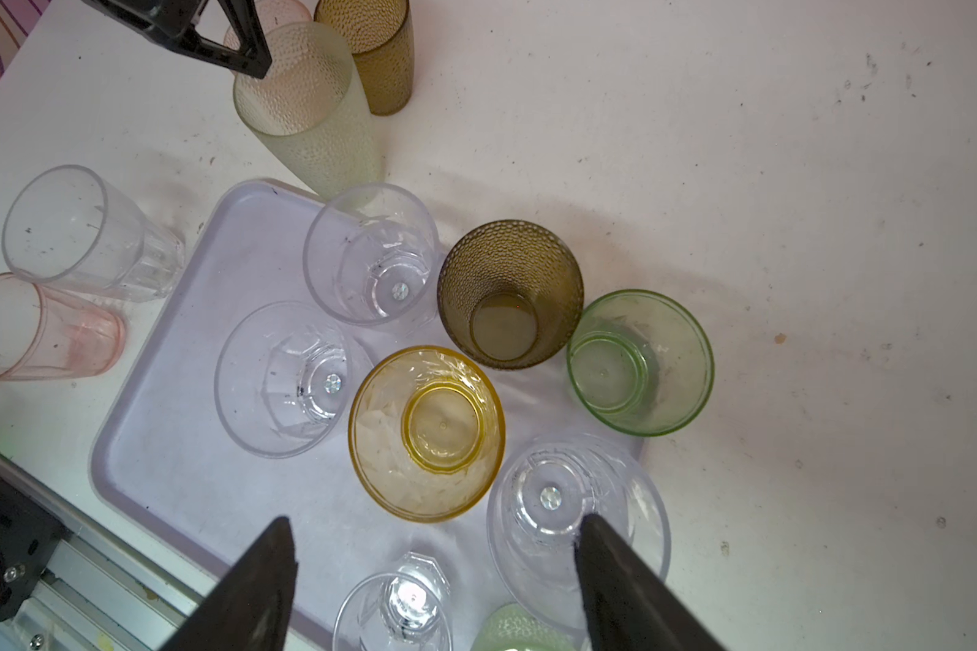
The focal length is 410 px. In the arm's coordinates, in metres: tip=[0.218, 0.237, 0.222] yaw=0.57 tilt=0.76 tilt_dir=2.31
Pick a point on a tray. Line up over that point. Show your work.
Tray: at (170, 446)
Where the gripper would land: (470, 466)
Offset right in the image ≈ -0.240 m
Offset up in the image ≈ 0.013 m
Image right, in the arm's axes = (cos(yaw), sin(yaw)) = (cos(0.57), sin(0.57)) = (0.842, 0.540)
Image up, in the arm's axes = (-sin(yaw), cos(yaw)) = (-0.540, 0.842)
Move = offset right × image right + offset up × image up = -0.240 × (0.842, 0.540) + 0.013 × (-0.540, 0.842) = (-0.209, -0.119) m
Goal = tip + move = (0.218, 0.237) + (-0.209, -0.119) = (0.009, 0.118) m
Distance to move = √((-0.209)² + (-0.119)²) = 0.241 m
Lined up before the move (within 0.02 m)? 0.241 ≥ 0.02, so no
